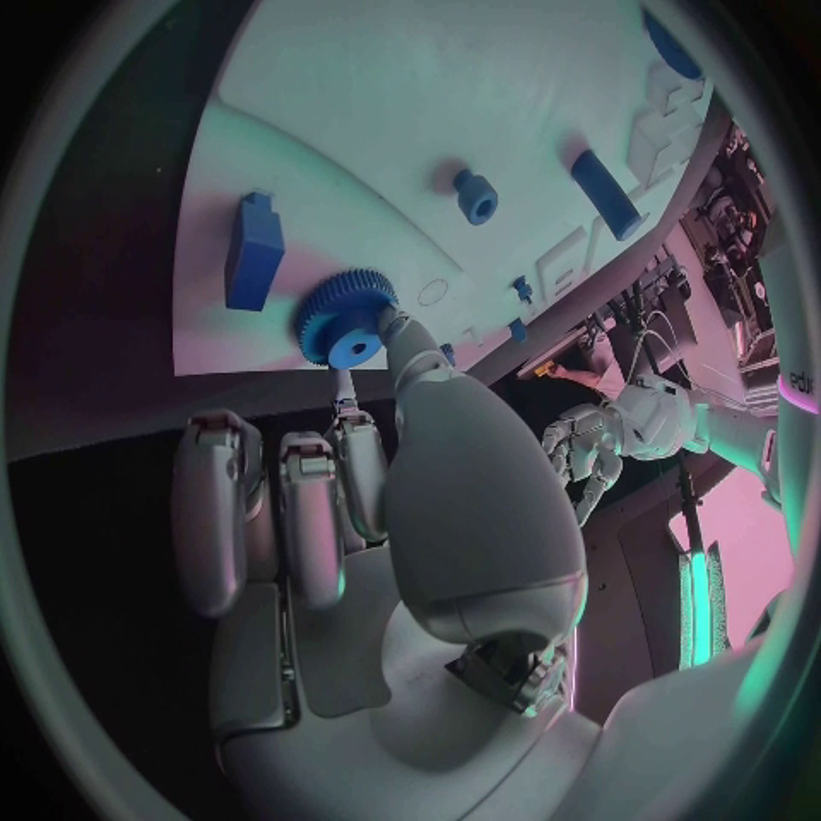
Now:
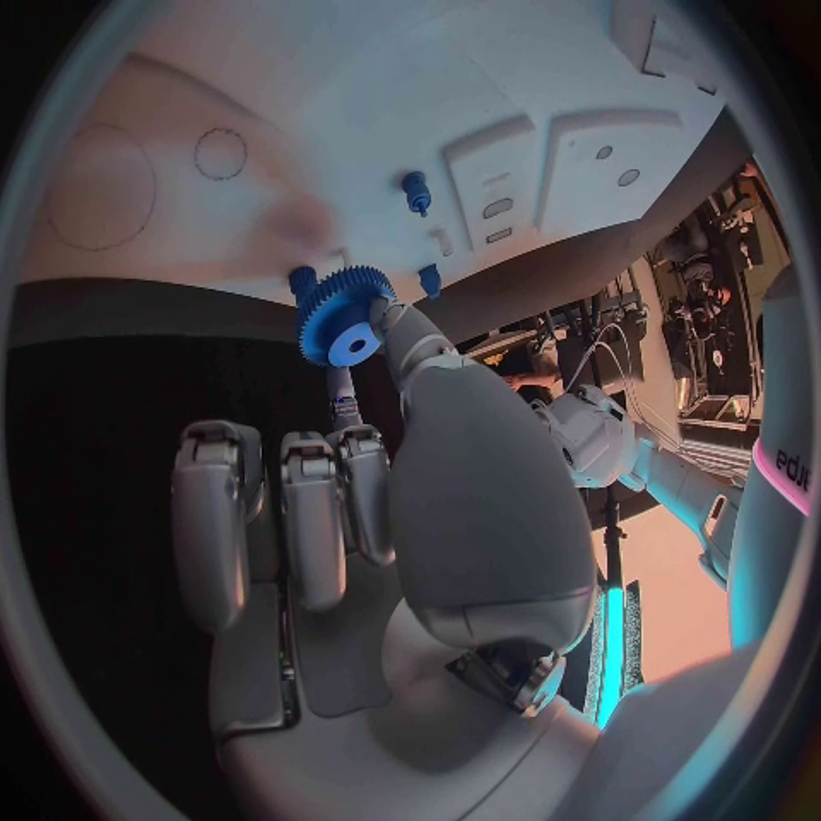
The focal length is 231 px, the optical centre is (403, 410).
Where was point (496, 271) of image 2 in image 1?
[558, 302]
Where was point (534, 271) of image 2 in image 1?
[584, 290]
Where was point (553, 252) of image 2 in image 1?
[597, 273]
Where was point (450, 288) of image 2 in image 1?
[526, 325]
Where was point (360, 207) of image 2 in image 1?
[488, 298]
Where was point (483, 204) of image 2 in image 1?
[556, 275]
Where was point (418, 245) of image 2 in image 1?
[513, 307]
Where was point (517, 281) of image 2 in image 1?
[572, 302]
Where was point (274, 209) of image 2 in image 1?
[445, 310]
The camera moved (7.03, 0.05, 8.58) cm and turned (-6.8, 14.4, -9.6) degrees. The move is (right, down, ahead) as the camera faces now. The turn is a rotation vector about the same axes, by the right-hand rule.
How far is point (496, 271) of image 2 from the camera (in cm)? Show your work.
In image 1: (558, 302)
Lens distortion: too large to triangulate
Depth by eye: about 25.6 cm
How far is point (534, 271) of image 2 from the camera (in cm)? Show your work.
In image 1: (584, 290)
Lens distortion: too large to triangulate
Depth by eye: about 27.6 cm
